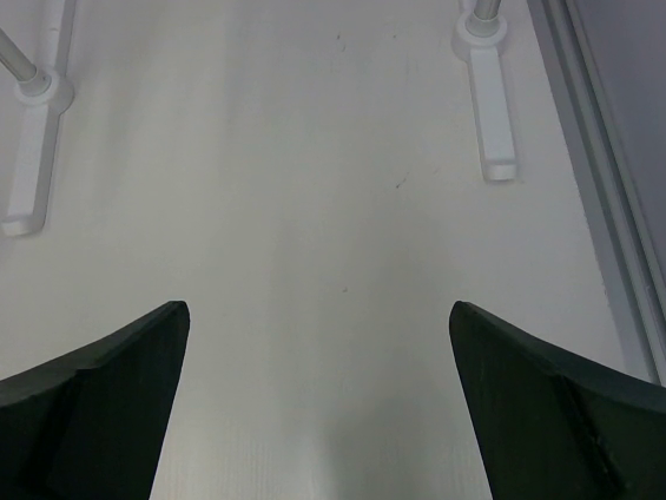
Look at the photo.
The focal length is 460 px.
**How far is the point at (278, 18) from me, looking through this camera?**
56.5 cm

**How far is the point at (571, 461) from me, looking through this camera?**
7.8 cm

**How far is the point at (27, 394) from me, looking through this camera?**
7.5 cm

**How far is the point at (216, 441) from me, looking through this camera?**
40.4 cm

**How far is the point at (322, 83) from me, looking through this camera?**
52.7 cm

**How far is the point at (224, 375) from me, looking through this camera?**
42.2 cm

